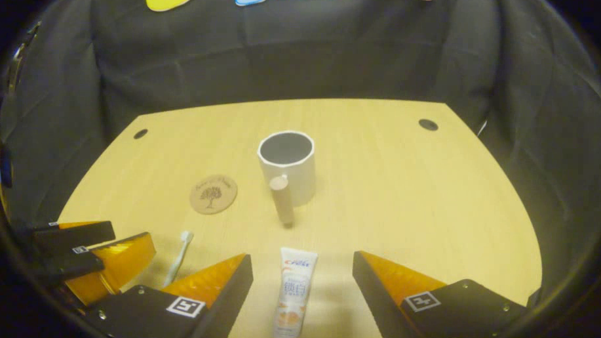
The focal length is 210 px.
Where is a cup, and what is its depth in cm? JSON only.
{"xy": [287, 147], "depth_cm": 32.7}
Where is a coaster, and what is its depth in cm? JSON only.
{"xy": [211, 197], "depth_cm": 33.4}
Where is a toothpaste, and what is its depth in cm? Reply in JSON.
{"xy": [298, 259], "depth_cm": 23.0}
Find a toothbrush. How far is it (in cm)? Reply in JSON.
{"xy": [185, 234], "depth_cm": 26.9}
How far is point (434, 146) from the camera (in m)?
0.414
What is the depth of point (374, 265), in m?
0.116
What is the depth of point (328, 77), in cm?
60.3
